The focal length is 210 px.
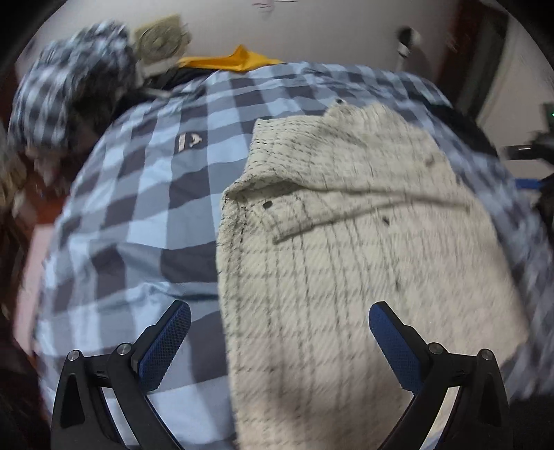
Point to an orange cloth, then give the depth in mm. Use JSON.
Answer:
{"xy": [239, 59], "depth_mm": 586}

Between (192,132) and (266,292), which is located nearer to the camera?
(266,292)

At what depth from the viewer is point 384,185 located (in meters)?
0.342

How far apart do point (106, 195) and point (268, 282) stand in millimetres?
414

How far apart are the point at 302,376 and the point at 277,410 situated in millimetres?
50

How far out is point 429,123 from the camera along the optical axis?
0.511 meters

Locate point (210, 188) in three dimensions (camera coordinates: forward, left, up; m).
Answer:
(0.342, 0.119, 0.085)

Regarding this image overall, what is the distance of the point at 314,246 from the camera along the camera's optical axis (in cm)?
28.0

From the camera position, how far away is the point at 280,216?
0.298 metres

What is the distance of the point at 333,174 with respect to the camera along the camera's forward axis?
0.343 meters

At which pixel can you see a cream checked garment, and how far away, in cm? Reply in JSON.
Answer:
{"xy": [350, 249], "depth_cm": 28.0}

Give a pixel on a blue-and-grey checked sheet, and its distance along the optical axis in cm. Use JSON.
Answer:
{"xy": [145, 194], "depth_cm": 34.5}

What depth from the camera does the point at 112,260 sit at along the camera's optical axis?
0.854ft

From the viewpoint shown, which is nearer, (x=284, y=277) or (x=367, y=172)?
(x=284, y=277)

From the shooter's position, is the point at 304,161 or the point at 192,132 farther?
the point at 192,132

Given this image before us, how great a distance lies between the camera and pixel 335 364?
210 mm

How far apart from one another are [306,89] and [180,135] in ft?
1.335

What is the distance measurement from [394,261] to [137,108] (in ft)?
2.988

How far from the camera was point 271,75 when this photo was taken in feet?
1.971

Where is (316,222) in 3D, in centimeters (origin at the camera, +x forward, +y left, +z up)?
(29.9, -5.0, 2.3)
